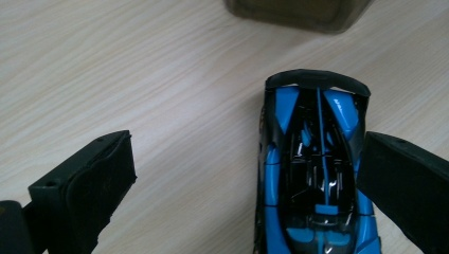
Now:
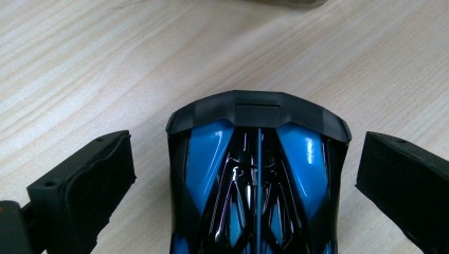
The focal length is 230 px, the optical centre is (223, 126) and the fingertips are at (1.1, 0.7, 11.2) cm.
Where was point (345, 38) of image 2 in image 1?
[360, 52]
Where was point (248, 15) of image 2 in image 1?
[296, 36]
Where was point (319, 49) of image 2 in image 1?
[343, 57]
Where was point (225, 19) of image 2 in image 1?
[281, 38]
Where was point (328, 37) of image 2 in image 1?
[349, 51]
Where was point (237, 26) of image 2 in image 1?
[289, 43]
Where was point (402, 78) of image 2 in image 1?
[400, 77]
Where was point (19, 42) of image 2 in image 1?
[143, 51]
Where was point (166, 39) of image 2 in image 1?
[243, 48]
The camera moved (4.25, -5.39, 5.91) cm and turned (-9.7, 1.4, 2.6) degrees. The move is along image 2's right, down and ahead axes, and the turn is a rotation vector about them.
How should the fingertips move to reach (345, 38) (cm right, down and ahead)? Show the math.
Same point in image 1: (360, 52)
Lens distortion: small
Corrected for the turn = (360, 52) rotated by (9.7, -1.4, -2.6) degrees = (358, 1)
Shift in y = 1 − 38 = -37 px
Pixels from centre = 1 − 126 = -125 px
Depth = (focal length × move down − pixels from centre × move ahead) ÷ shift = (230 × (-5.39) − (-125) × 5.91) ÷ (-37) = (-1239.7 − (-738.75)) ÷ (-37) = -500.95 ÷ (-37) = 13.5 cm
Right of the camera = (x − centre x) × depth ÷ focal length = (345 − 223) × 13.5 ÷ 230 = 7.2 cm
Down from the camera = (y − centre y) × depth ÷ focal length = (38 − 126) × 13.5 ÷ 230 = -5.2 cm
Offset = (right, down, depth) − fingertips = (7.2, -5.2, 13.5) − (1.1, 0.7, 11.2) = (6.1, -5.9, 2.3) cm
Is that point where the fingertips would close? no
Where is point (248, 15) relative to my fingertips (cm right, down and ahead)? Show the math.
Same point in image 1: (296, 36)
Lens distortion: small
Corrected for the turn = (296, 36) rotated by (9.7, -1.4, -2.6) degrees = (291, -15)
Shift in x = 291 − 248 = 43 px
Pixels from centre = 291 − 223 = 68 px
Depth = (focal length × move right − pixels from centre × move ahead) ÷ shift = (230 × 4.25 − 68 × 5.91) ÷ 43 = (977.5 − 401.88) ÷ 43 = 575.62 ÷ 43 = 13.4 cm
Right of the camera = (x − centre x) × depth ÷ focal length = (248 − 223) × 13.4 ÷ 230 = 1.5 cm
Down from the camera = (y − centre y) × depth ÷ focal length = (15 − 126) × 13.4 ÷ 230 = -6.5 cm
Offset = (right, down, depth) − fingertips = (1.5, -6.5, 13.4) − (1.1, 0.7, 11.2) = (0.4, -7.2, 2.2) cm
Is that point where the fingertips would close? no
